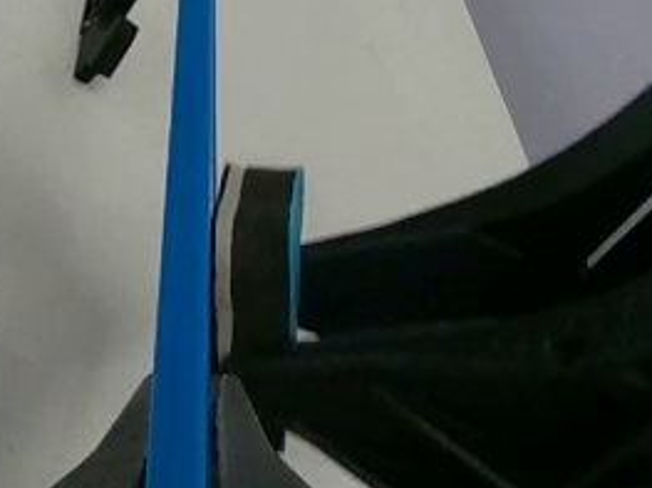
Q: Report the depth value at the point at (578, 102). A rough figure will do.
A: 36 in.
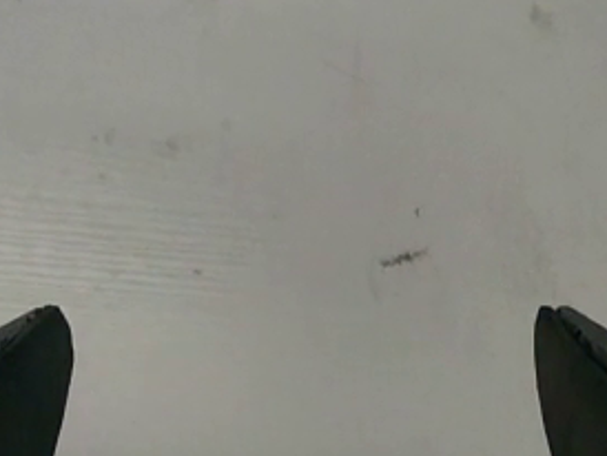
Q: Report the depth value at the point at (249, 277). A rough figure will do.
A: 17 in.
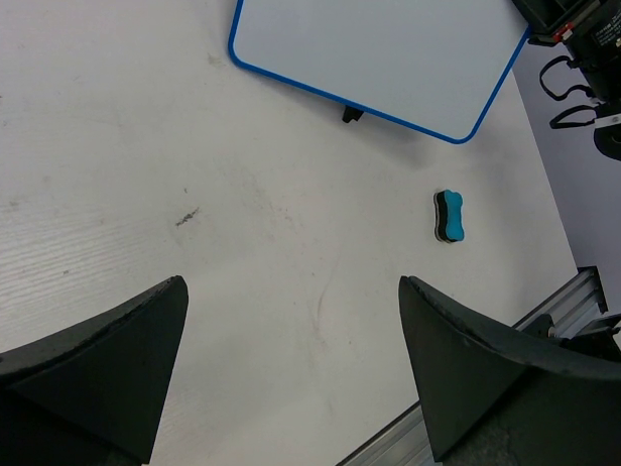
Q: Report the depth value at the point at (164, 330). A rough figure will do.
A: 5 in.
